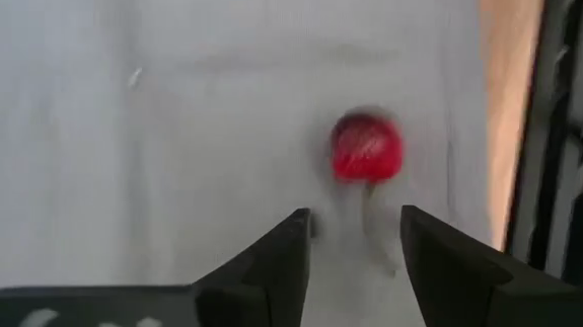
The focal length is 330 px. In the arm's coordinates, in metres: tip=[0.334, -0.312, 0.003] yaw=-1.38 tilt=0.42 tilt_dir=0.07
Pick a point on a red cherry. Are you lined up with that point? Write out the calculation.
Red cherry: at (366, 139)
Where the gripper would land: (351, 219)
Gap right in the picture: about 0.003 m
Gap up in the picture: about 0.026 m
Picture right, in the arm's axes = (cos(yaw), sin(yaw)) = (cos(-1.38), sin(-1.38)) = (0.190, -0.982)
Picture up, in the arm's axes = (-sin(yaw), cos(yaw)) = (0.982, 0.190)
Move = gap right * picture right + gap up * picture up = 0.003 * (0.190, -0.982) + 0.026 * (0.982, 0.190) = (0.026, 0.002) m
Goal = tip + move = (0.334, -0.312) + (0.026, 0.002) = (0.360, -0.310) m
Distance to move = sqrt(0.026^2 + 0.002^2) = 0.026 m
Lined up (within 0.02 m)? 0.026 >= 0.02, so no
